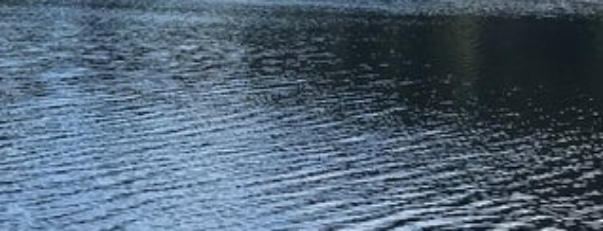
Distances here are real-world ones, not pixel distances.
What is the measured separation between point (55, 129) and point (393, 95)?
19803mm

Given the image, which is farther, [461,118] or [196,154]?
[461,118]

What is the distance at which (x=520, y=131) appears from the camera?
5398cm

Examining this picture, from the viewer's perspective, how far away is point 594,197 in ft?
135

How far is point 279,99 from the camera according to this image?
6110 cm

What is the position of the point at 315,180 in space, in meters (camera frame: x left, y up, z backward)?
(-0.42, -1.93, -41.61)

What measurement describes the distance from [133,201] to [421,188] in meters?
8.71

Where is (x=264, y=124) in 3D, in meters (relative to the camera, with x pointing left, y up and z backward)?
(1.40, -0.32, -53.22)

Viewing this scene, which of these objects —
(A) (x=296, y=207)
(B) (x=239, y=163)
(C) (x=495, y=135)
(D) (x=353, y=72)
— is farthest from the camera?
(D) (x=353, y=72)

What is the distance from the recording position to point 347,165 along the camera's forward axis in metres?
44.5

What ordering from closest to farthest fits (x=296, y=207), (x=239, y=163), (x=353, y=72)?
(x=296, y=207), (x=239, y=163), (x=353, y=72)

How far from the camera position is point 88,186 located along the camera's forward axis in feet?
129

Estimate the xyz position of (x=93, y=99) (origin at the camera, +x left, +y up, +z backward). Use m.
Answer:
(8.56, 0.66, -58.14)

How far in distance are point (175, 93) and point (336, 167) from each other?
18945 millimetres

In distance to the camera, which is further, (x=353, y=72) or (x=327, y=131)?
(x=353, y=72)

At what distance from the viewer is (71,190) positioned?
3866 cm

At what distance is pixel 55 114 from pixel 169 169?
11782 millimetres

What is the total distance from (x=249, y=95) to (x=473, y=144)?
1469cm

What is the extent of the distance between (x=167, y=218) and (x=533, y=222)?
9.56m

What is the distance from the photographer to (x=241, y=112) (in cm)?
5625

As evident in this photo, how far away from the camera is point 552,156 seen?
48.4 metres

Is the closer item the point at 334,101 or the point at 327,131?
the point at 327,131

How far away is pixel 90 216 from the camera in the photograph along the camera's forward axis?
3529 centimetres
